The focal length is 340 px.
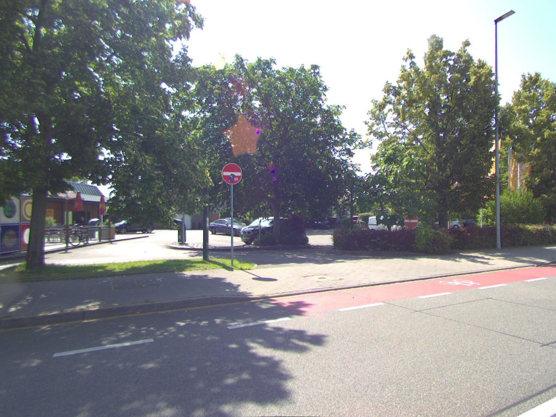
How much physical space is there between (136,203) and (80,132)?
2.06 m

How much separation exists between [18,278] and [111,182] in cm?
275

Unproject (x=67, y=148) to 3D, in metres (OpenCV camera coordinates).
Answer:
(-5.62, -1.55, 9.34)

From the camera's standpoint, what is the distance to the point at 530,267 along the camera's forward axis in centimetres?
1041

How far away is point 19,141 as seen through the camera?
9.07m

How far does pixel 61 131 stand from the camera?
9236mm

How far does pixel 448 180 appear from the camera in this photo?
17.0m

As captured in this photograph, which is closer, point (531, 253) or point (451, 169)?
point (531, 253)

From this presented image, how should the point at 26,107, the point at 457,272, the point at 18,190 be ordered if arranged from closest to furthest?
1. the point at 26,107
2. the point at 18,190
3. the point at 457,272

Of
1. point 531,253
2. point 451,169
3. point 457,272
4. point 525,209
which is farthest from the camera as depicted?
point 525,209

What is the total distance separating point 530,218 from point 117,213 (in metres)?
22.6

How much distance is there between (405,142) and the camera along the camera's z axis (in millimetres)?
18210

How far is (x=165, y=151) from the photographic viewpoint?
804cm

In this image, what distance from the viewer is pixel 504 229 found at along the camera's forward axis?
16.0 m

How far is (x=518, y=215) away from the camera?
20.2 m

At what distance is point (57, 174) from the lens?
9184 mm

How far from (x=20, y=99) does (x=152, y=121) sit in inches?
93.8

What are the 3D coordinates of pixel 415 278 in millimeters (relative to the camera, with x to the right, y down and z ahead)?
(3482, 1702, 8525)

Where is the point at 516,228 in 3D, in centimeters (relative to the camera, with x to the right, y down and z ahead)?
(1177, 93, 1652)

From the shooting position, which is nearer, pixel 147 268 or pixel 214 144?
pixel 147 268

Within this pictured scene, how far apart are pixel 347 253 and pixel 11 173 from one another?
11.0m

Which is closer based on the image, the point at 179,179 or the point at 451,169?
the point at 179,179

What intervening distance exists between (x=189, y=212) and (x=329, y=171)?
41.2ft
